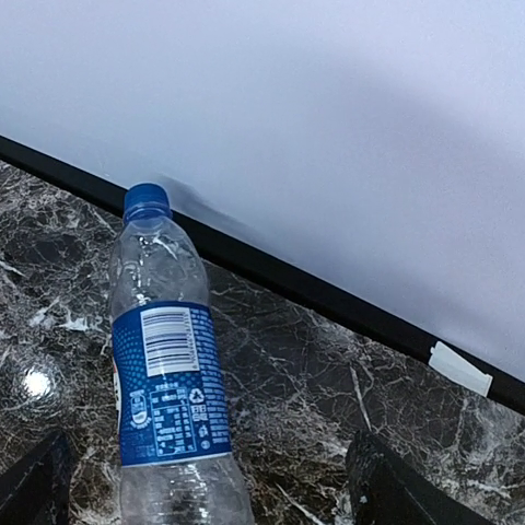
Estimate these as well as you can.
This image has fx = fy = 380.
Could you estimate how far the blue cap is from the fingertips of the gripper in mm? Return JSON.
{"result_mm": 170}
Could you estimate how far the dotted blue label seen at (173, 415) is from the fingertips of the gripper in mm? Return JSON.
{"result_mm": 73}
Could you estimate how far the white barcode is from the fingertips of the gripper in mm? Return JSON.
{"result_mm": 92}
